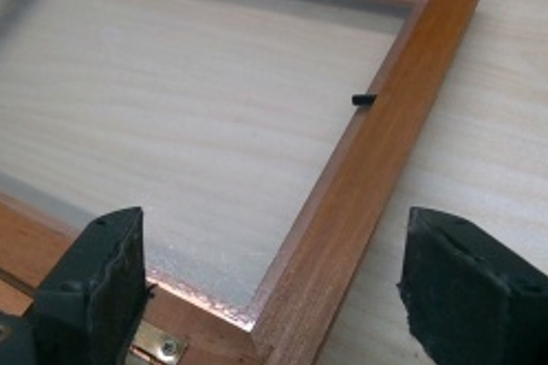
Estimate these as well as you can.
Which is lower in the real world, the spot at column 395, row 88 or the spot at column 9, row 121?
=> spot at column 9, row 121
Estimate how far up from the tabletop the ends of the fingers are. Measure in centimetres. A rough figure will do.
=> 7
